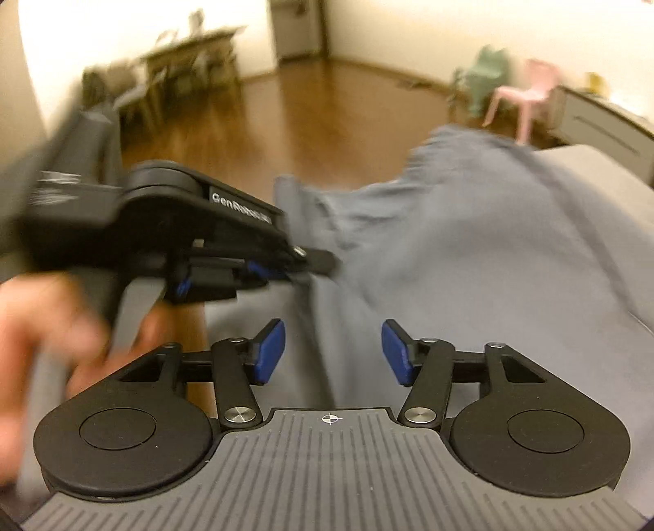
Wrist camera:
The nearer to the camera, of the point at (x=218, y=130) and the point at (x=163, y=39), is the point at (x=218, y=130).
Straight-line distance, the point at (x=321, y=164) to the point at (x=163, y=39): 3.41 meters.
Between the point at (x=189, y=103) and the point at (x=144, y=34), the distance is 1.26 meters.
